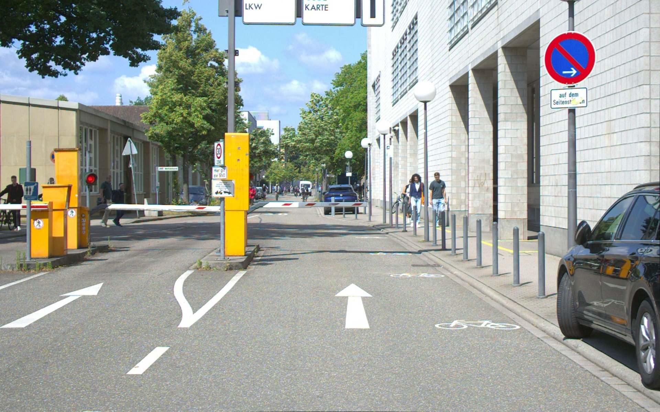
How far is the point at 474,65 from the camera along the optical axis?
36.2m

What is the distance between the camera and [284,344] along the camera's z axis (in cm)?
1099

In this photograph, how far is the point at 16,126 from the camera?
164ft

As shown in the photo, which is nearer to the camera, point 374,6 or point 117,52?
point 374,6

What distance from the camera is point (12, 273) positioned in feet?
63.5

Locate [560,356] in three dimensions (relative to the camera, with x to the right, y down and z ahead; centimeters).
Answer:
(208, 138, 1056)

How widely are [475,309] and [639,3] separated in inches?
234

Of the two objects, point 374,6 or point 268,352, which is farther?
point 374,6

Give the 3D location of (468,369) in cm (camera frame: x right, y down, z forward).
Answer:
(115, 137, 965)

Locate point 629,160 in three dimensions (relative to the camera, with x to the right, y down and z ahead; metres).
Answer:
(4.60, -0.62, 17.93)

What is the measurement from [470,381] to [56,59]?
30828 mm

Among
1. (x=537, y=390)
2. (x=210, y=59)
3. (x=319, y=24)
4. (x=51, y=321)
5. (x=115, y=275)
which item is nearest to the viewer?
(x=537, y=390)

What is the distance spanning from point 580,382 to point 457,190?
103 ft

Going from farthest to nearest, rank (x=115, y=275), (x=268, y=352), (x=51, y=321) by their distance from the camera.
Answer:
(x=115, y=275) → (x=51, y=321) → (x=268, y=352)

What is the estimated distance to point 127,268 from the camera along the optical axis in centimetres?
2017

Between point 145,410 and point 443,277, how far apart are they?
37.6 feet

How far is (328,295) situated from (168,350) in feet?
17.9

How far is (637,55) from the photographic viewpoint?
17456mm

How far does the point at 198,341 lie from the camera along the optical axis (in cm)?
1108

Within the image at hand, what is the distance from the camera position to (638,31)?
17.4m

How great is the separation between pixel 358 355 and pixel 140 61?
1125 inches

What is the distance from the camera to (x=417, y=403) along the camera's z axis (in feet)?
26.5

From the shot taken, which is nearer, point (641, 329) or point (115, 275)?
point (641, 329)
